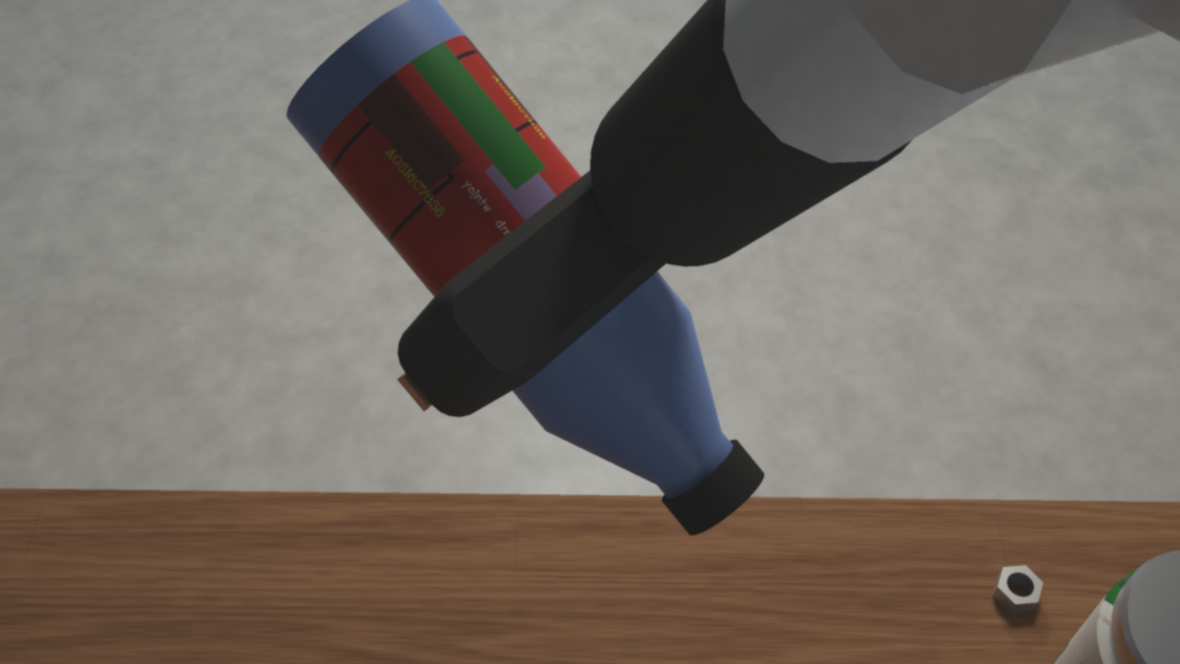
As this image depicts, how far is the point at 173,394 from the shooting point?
67.05 inches

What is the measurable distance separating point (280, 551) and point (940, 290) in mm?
1406

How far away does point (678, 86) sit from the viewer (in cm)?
21.3

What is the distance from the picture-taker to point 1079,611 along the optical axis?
58.1 cm

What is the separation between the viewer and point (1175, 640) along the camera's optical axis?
17.94 inches

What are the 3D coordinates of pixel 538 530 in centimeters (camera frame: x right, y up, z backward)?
(-2.6, -10.0, -60.7)

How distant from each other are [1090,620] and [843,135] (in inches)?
14.92

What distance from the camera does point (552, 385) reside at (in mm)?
346

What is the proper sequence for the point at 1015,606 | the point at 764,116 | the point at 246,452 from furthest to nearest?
the point at 246,452
the point at 1015,606
the point at 764,116

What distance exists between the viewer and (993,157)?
1992mm

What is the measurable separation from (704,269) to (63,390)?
0.94 m

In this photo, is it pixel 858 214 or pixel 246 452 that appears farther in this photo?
pixel 858 214

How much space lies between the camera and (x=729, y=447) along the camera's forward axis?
14.41 inches

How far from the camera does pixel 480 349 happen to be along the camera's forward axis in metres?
0.25

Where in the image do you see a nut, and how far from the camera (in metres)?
[1022,579], 0.586 metres

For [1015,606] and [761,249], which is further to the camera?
[761,249]

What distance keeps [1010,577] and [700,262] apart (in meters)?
0.40

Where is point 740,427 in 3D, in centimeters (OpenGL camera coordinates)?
(20.8, -13.2, -167.0)
